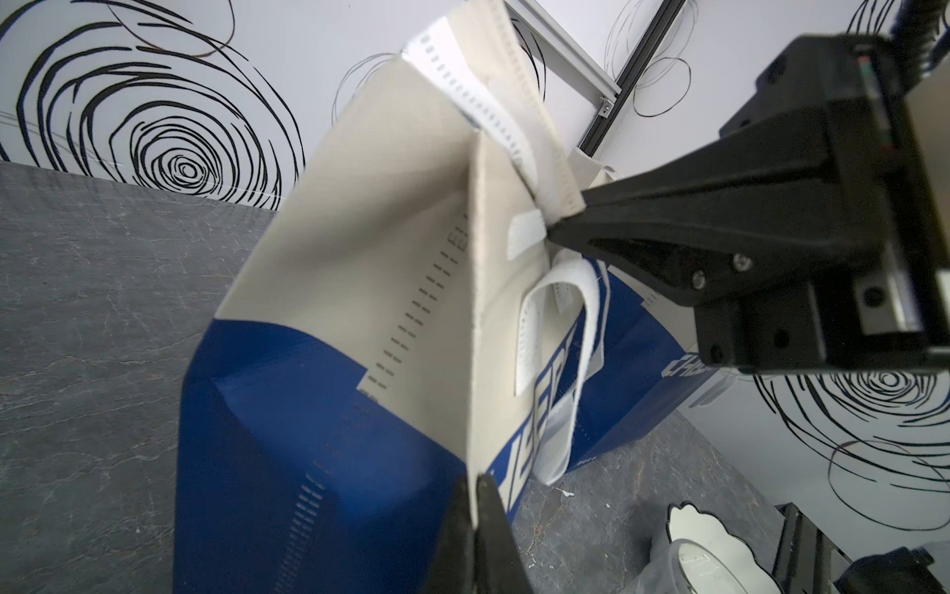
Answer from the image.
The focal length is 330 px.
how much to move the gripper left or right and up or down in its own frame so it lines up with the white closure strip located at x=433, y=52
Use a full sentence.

In the tool frame, pointing the fingers straight at the white closure strip located at x=433, y=52 calls for a shift of 0.9 centimeters to the left and 10.1 centimeters up.

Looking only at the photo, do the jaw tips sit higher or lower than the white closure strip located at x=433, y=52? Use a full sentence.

The jaw tips are lower in the photo.

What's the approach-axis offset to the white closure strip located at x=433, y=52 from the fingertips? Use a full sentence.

Along the tool axis, the white closure strip located at x=433, y=52 sits beyond the tool tip by 3.1 centimeters.

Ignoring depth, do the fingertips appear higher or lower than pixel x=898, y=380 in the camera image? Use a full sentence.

In the camera image, the fingertips appear lower than pixel x=898, y=380.

